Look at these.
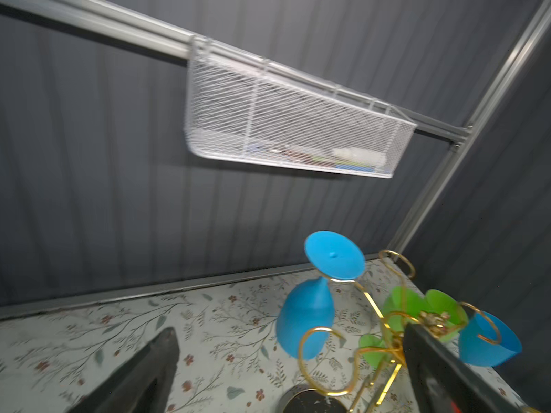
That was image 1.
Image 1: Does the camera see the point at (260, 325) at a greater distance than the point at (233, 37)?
yes
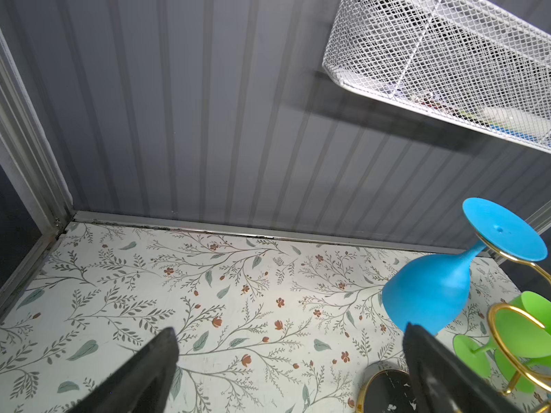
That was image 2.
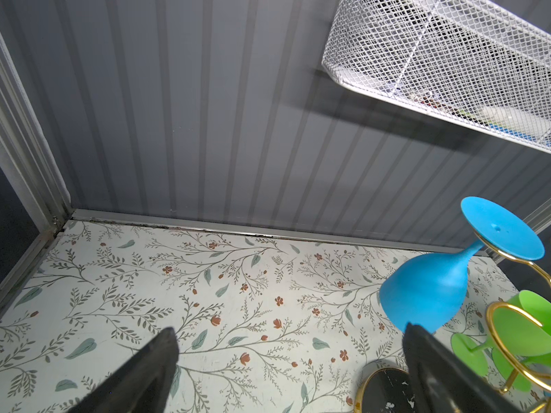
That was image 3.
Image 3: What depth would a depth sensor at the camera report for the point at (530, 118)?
331mm
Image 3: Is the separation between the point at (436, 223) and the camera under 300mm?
no
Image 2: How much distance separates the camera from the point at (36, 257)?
412mm
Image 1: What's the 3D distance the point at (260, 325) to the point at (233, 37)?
515mm
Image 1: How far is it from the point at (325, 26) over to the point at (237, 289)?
544mm
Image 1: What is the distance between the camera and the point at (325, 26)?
386mm
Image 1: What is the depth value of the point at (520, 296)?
562mm
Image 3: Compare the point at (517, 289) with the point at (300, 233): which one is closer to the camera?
the point at (300, 233)
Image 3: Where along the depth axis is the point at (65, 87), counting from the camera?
364mm
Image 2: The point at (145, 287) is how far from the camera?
408mm
